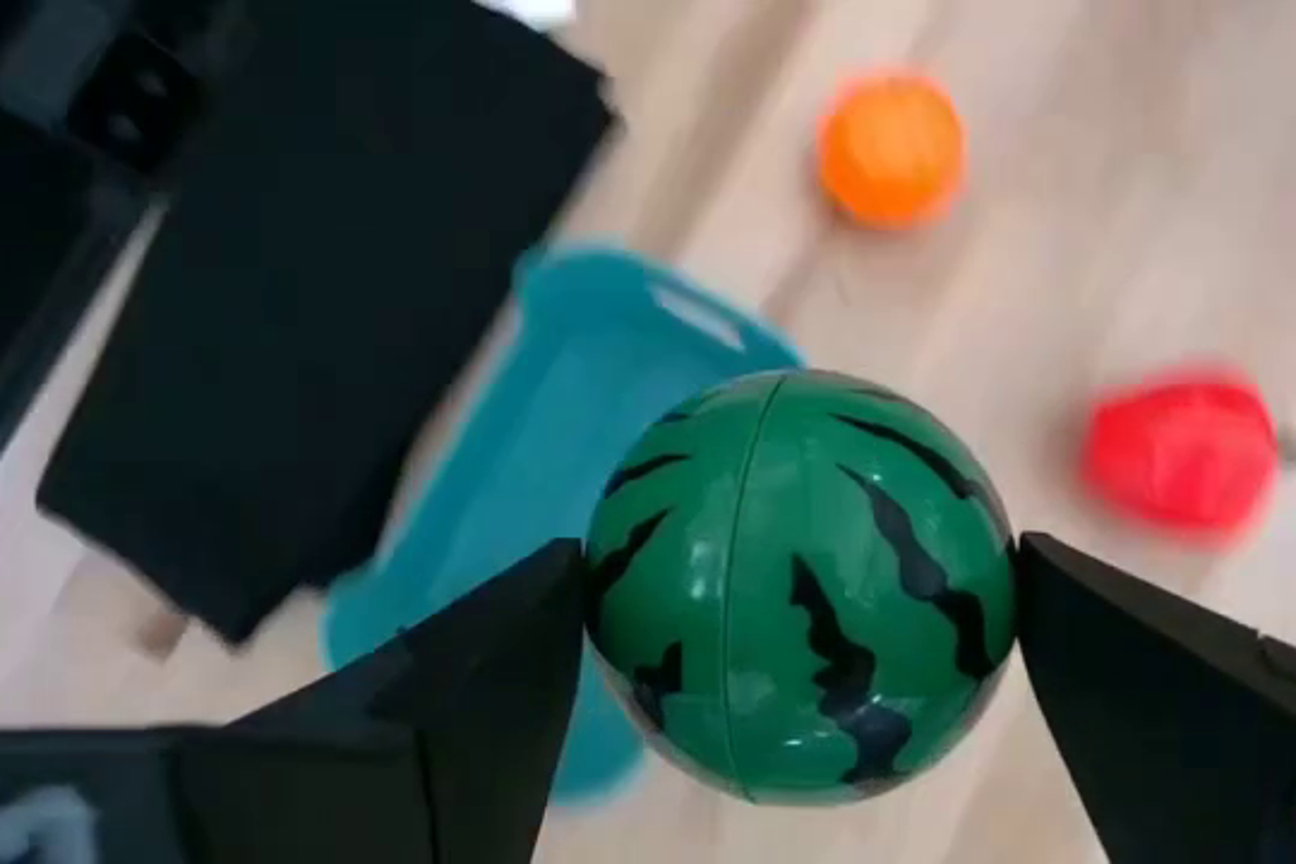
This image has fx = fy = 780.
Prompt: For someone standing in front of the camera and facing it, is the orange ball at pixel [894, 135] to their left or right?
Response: left

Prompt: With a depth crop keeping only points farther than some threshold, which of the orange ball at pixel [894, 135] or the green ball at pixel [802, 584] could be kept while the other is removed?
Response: the orange ball

